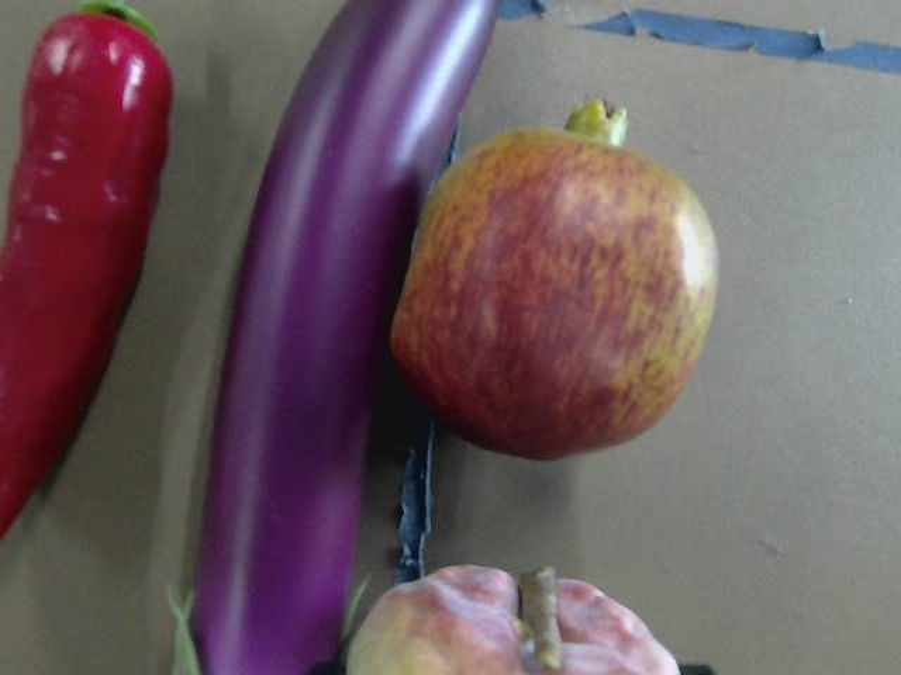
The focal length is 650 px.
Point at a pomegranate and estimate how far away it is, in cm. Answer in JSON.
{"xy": [556, 287], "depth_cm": 12.3}
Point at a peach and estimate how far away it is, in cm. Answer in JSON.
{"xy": [513, 626], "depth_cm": 12.8}
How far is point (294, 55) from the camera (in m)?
0.200
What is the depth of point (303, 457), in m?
0.152
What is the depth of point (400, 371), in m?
0.156
